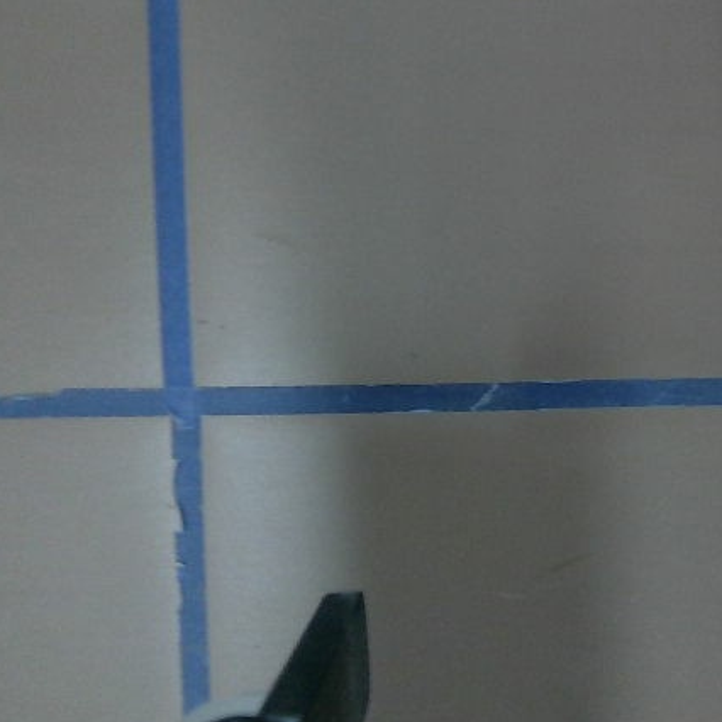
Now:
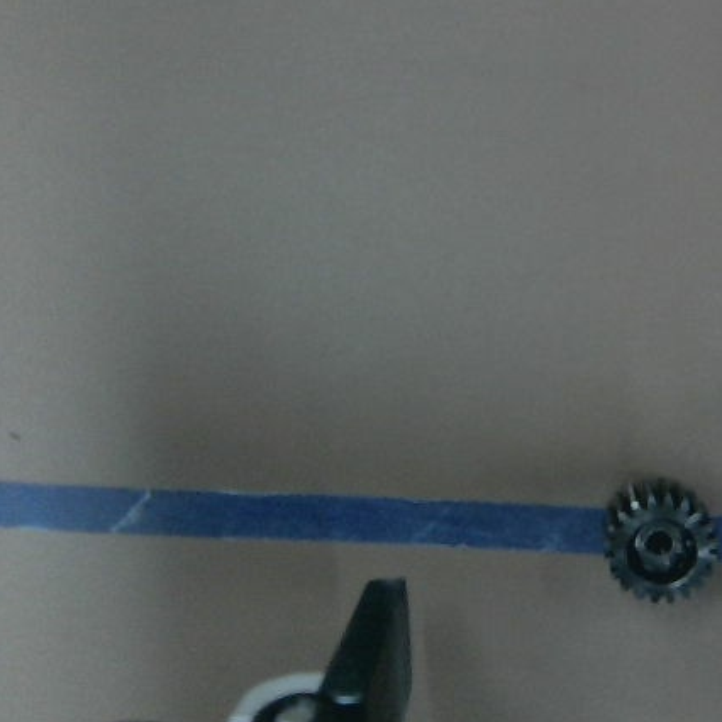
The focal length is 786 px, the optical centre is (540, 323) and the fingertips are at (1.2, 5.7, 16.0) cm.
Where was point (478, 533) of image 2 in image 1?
[690, 397]
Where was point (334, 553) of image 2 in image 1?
[605, 414]
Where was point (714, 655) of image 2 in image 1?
out of view
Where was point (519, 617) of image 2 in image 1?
[715, 446]
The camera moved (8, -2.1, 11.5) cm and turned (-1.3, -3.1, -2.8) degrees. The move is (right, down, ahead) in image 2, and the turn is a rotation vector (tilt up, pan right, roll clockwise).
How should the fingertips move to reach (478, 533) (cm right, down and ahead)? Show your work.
Same point in image 1: (690, 397)
Lens distortion: small
Corrected for the turn = (690, 397) rotated by (1.3, 3.1, 2.8) degrees = (731, 388)
Disparity in x = 731 - 478 = 253 px
Pixels from centre = 731 - 540 = 191 px
Depth = (focal length × move right - pixels from centre × move ahead) / disparity = (786 × 8 - 191 × 11.5) / 253 = (6288 - 2196.5) / 253 = 4091.5 / 253 = 16.2 cm
Right of the camera = (x - centre x) × depth / focal length = (478 - 540) × 16.2 / 786 = -1.3 cm
Down from the camera = (y - centre y) × depth / focal length = (533 - 323) × 16.2 / 786 = 4.3 cm
From the fingertips = (right, down, depth) - fingertips = (-1.3, 4.3, 16.2) - (1.2, 5.7, 16.0) = (-2.5, -1.4, 0.2) cm
Is that point where the fingertips would close? maybe
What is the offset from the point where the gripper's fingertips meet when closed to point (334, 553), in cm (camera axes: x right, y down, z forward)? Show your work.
Same point in image 1: (605, 414)
Lens distortion: small
Corrected for the turn = (605, 414) rotated by (1.3, 3.1, 2.8) degrees = (644, 401)
Disparity in x = 644 - 334 = 310 px
Pixels from centre = 644 - 540 = 104 px
Depth = (focal length × move right - pixels from centre × move ahead) / disparity = (786 × 8 - 104 × 11.5) / 310 = (6288 - 1196) / 310 = 5092 / 310 = 16.4 cm
Right of the camera = (x - centre x) × depth / focal length = (334 - 540) × 16.4 / 786 = -4.3 cm
Down from the camera = (y - centre y) × depth / focal length = (553 - 323) × 16.4 / 786 = 4.8 cm
From the fingertips = (right, down, depth) - fingertips = (-4.3, 4.8, 16.4) - (1.2, 5.7, 16.0) = (-5.5, -0.9, 0.4) cm
Is that point where the fingertips would close? no
